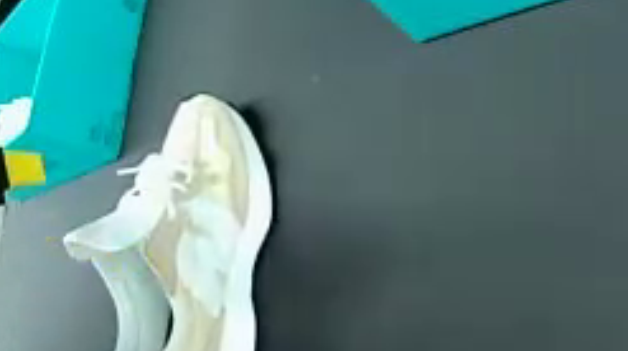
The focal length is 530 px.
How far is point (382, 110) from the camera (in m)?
0.412
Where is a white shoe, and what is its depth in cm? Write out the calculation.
Location: (174, 247)
Opposite edges: (67, 235), (254, 258)
Size in pixels = √((254 - 67)² + (258 - 235)²) = 188 px
Real size ≈ 15.7 cm
Distance = focal length · real size / size in pixels = 530 · 15.7 / 188 = 44.3 cm
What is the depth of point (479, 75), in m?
0.357
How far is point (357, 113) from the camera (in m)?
0.431
